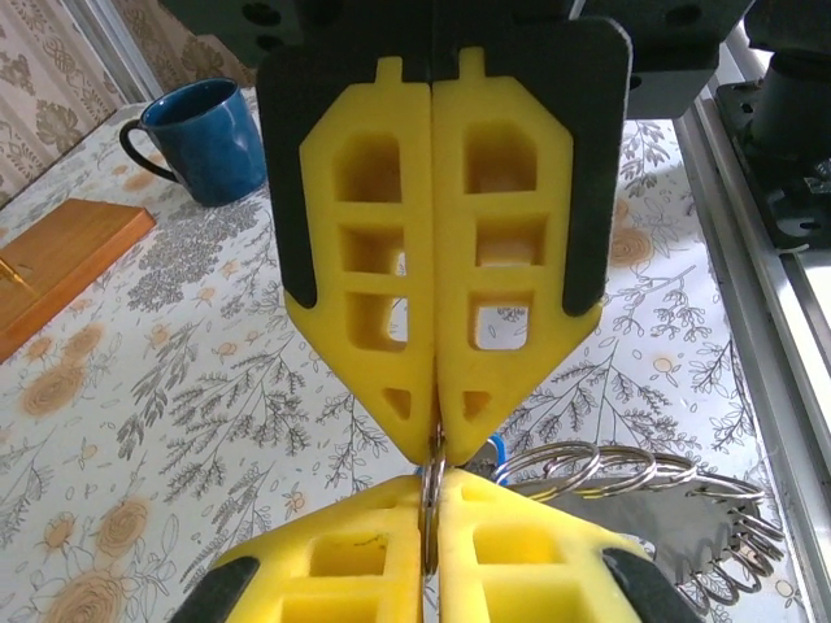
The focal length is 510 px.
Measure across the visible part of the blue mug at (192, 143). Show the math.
True size ≈ 11.1 cm
Edges: (170, 93), (218, 204)
Size in pixels = √((218 − 170)² + (204 − 93)²) = 121 px
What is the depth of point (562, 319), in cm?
7.6
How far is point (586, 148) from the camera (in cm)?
6.8
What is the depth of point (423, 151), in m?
0.07
